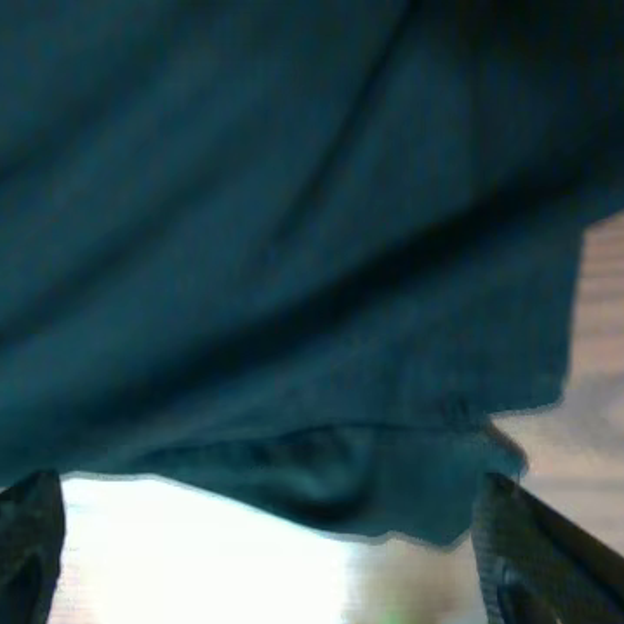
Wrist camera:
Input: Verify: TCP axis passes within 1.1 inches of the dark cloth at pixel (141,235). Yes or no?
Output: no
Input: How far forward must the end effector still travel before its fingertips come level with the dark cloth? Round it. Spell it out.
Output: five inches
